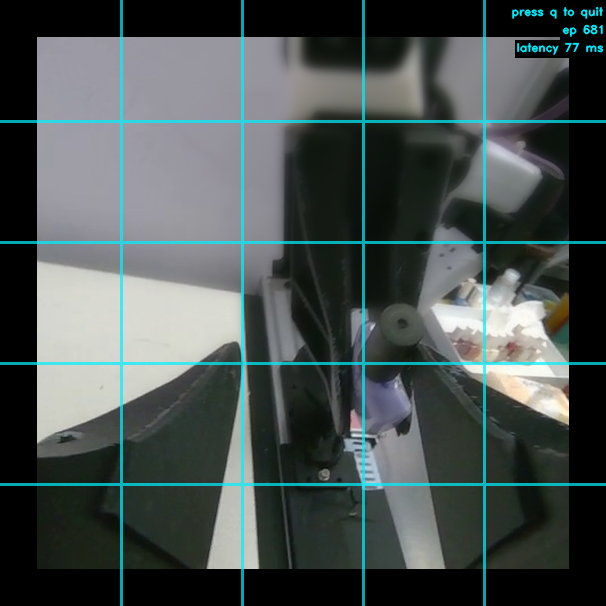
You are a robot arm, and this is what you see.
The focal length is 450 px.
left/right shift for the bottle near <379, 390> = right by 20 mm
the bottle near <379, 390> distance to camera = 166 mm
